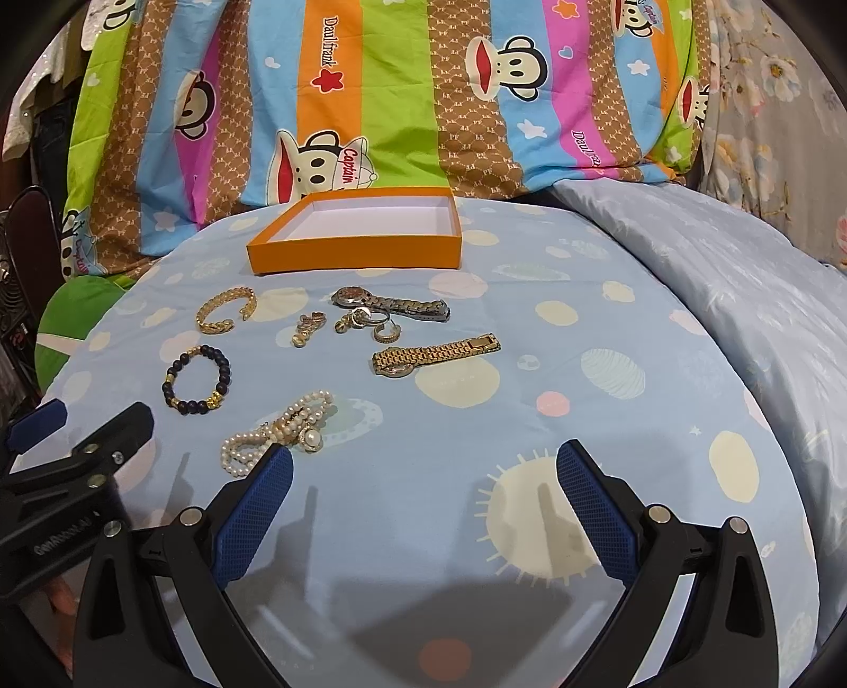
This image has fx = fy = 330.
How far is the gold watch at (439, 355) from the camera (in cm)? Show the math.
Physical span ≈ 8.1 cm
Edge pixels: (373, 365), (500, 347)
Span in the image = √((500 − 373)² + (365 − 347)²) = 128 px
Depth = focal length × physical span ÷ span in the image = 330 × 8.1 ÷ 128 = 20.9 cm
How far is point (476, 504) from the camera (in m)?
0.133
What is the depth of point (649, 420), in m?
0.160
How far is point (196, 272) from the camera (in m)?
0.312
